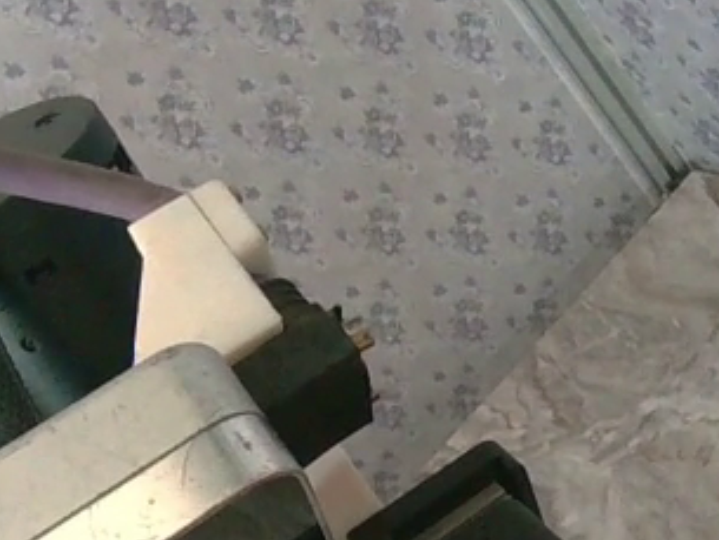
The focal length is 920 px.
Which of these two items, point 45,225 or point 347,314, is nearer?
point 45,225

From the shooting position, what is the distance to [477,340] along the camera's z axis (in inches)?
35.35

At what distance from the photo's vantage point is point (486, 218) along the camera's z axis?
869 millimetres

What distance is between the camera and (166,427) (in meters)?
0.106

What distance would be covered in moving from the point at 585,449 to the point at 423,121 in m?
0.318

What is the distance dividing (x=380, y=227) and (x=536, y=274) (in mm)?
175

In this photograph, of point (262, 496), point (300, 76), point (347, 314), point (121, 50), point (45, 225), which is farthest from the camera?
point (347, 314)

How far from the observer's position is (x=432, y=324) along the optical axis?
2.872 ft

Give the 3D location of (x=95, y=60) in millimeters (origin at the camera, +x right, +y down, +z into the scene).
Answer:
(-200, -159, 720)

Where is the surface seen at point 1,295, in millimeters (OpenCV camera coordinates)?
(-71, 5, 186)

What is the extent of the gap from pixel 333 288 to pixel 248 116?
0.169 meters

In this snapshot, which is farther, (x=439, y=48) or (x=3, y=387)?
(x=439, y=48)

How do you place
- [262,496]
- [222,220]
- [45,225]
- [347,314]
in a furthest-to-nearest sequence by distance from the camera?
[347,314], [45,225], [222,220], [262,496]

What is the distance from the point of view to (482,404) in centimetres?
83.4

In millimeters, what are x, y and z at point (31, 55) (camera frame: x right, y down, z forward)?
(-242, -158, 703)

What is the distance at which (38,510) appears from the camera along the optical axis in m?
0.102

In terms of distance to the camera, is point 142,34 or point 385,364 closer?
point 142,34

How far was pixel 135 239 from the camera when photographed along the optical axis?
13.8cm

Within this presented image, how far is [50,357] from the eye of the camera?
7.63 inches

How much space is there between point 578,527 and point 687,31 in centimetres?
38.5

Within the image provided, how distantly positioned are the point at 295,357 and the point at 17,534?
0.040m

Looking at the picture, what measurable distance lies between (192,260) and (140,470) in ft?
0.125

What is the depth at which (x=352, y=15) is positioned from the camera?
2.557 ft
